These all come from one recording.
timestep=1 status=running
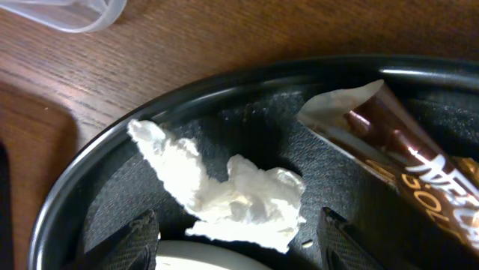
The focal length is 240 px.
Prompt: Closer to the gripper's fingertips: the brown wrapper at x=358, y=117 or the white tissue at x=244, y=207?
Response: white tissue

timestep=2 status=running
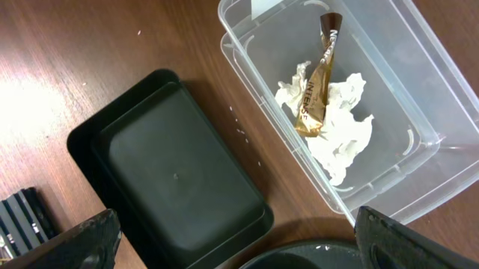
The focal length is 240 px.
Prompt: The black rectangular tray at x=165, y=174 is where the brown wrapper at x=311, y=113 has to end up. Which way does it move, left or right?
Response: left

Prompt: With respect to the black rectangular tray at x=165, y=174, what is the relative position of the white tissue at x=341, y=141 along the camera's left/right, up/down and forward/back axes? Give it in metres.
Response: right: 0.256, then up: 0.052, then back: 0.029

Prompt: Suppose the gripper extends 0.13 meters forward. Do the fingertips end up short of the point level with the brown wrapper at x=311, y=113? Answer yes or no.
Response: Yes.

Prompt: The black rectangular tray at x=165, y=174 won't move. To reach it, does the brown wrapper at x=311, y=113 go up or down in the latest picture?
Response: down

